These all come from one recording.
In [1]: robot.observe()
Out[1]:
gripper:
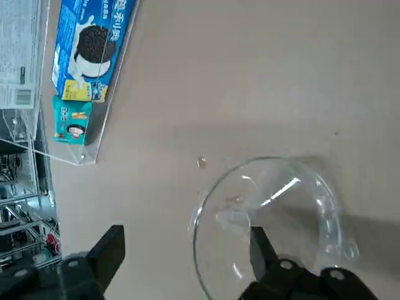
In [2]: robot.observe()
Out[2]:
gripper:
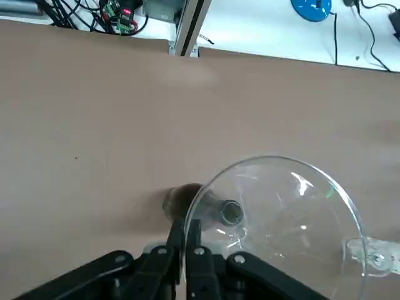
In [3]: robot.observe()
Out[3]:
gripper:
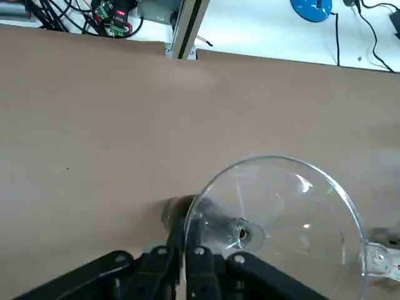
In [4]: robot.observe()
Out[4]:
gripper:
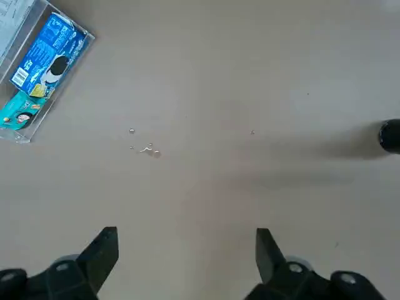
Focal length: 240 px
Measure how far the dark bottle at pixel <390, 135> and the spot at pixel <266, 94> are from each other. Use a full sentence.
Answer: Taking depth into account, the dark bottle at pixel <390, 135> and the spot at pixel <266, 94> are 30.3 centimeters apart.
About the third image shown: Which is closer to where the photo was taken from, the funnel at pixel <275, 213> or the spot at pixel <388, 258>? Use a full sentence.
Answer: The nearer to the camera, of the funnel at pixel <275, 213> and the spot at pixel <388, 258>, is the funnel at pixel <275, 213>.
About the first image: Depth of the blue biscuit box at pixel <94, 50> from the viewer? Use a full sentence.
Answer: Relative to the camera, the blue biscuit box at pixel <94, 50> sits at a depth of 31.9 centimeters.
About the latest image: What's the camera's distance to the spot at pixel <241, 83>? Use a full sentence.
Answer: In camera coordinates, the spot at pixel <241, 83> has a depth of 58.2 centimeters.
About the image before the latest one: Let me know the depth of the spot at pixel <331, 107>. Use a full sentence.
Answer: In camera coordinates, the spot at pixel <331, 107> has a depth of 66.4 centimeters.
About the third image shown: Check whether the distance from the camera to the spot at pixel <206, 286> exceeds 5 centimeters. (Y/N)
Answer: Y
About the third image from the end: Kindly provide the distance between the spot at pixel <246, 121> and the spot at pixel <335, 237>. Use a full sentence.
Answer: The distance of the spot at pixel <246, 121> from the spot at pixel <335, 237> is about 45.7 centimeters.
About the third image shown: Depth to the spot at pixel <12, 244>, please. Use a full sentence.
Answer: The depth at the spot at pixel <12, 244> is 42.2 centimeters.
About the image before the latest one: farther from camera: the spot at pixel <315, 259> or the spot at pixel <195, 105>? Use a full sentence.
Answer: Of the spot at pixel <315, 259> and the spot at pixel <195, 105>, the camera is farther from the spot at pixel <195, 105>.
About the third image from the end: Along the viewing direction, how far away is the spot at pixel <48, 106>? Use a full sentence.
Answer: Along the camera's viewing axis, the spot at pixel <48, 106> is 50.5 centimeters out.
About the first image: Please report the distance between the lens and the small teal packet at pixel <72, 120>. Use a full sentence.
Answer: The small teal packet at pixel <72, 120> lies at roughly 37.5 centimeters from the camera.
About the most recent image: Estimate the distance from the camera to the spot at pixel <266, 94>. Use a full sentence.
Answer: The spot at pixel <266, 94> sits 58.4 centimeters from the camera.
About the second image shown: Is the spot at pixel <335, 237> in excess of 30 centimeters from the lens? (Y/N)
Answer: N
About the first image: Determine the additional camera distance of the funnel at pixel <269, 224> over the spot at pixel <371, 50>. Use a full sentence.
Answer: Depth-wise, the funnel at pixel <269, 224> exceeds the spot at pixel <371, 50> by 6.5 centimeters.
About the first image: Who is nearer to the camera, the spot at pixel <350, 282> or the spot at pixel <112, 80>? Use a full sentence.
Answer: Looking at the spot at pixel <350, 282> and the spot at pixel <112, 80>, what sits nearer the lens is the spot at pixel <350, 282>.
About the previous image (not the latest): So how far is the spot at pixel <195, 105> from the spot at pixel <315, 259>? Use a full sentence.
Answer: The segment joining the spot at pixel <195, 105> and the spot at pixel <315, 259> has a length of 44.0 centimeters.
